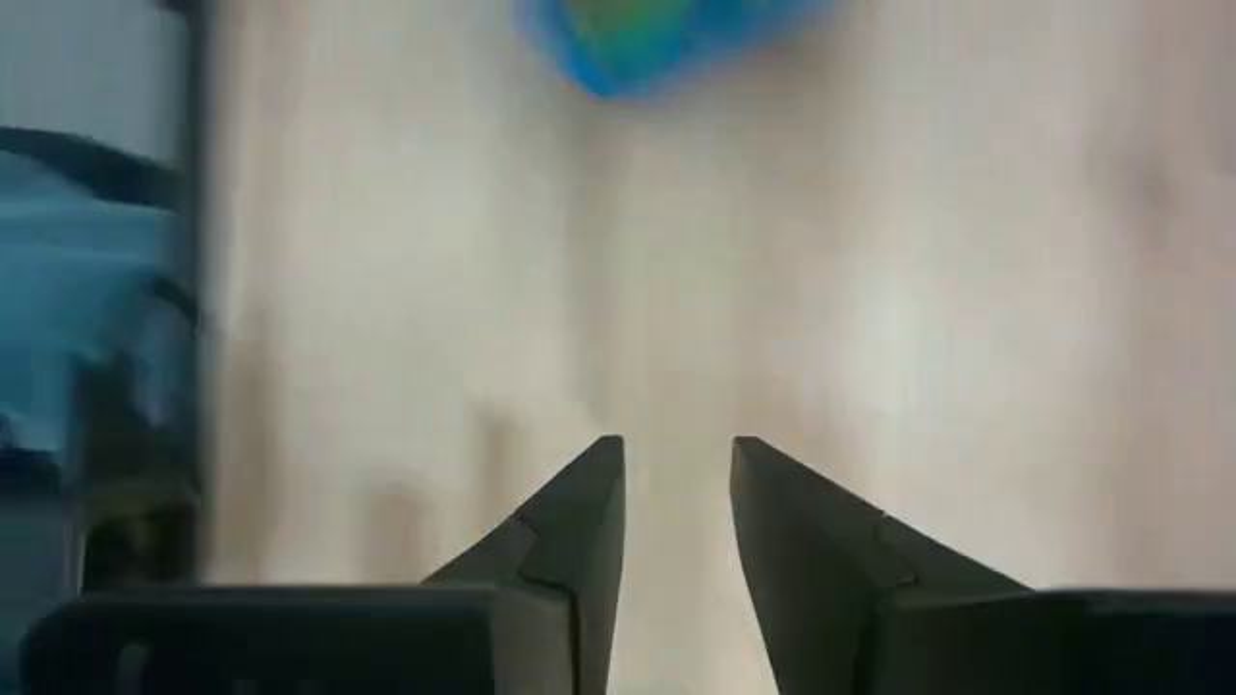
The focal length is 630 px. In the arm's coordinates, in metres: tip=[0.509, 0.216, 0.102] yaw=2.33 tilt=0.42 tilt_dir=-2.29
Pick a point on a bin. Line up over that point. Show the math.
Bin: pixel (657, 39)
Spot straight below the gripper: (662, 421)
Offset right in the picture ≈ -0.002 m
Offset up in the picture ≈ 0.130 m
Picture right, in the arm's axes = (cos(yaw), sin(yaw)) = (cos(2.33), sin(2.33)) = (-0.688, 0.725)
Picture up, in the arm's axes = (-sin(yaw), cos(yaw)) = (-0.725, -0.688)
Move = offset right × picture right + offset up × picture up = -0.002 × (-0.688, 0.725) + 0.130 × (-0.725, -0.688) = (-0.093, -0.091) m
New position = tip + move = (0.509, 0.216) + (-0.093, -0.091) = (0.416, 0.125) m
Length of the move = √((-0.093)² + (-0.091)²) = 0.130 m
Lined up already (within 0.02 m)? 0.130 ≥ 0.02, so no
